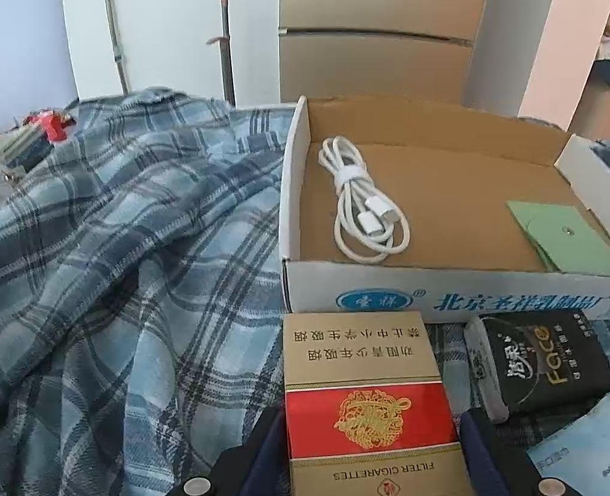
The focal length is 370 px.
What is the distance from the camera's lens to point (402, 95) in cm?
97.9

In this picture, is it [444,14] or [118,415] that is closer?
[118,415]

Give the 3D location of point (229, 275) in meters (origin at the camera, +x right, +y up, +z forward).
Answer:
(-0.039, -0.013, 0.192)

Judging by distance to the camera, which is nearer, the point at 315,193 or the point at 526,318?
the point at 526,318

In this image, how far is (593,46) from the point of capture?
0.838m

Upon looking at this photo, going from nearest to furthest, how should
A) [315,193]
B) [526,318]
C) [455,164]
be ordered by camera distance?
[526,318], [315,193], [455,164]

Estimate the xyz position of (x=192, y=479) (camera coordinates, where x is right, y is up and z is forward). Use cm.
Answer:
(-2.9, -5.2, 7.2)

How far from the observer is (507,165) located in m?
0.281

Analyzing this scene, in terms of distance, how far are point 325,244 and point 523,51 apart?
124.8 cm

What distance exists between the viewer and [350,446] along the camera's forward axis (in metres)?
0.098

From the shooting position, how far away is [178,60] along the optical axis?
1.332 metres

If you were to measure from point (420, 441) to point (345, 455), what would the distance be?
0.024m

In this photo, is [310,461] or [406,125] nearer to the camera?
[310,461]

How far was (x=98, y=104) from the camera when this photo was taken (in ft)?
1.046

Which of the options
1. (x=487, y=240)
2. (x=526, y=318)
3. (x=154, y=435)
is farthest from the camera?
(x=487, y=240)

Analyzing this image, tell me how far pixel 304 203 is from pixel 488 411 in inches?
6.23

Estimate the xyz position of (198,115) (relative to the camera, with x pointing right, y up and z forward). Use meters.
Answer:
(-0.107, 0.131, 0.338)

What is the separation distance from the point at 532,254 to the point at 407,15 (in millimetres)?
885

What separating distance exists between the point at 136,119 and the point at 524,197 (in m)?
0.330

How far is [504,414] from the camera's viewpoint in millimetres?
116

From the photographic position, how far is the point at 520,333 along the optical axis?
135 mm

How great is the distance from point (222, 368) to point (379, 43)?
0.965 metres

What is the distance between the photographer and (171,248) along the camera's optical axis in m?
0.199
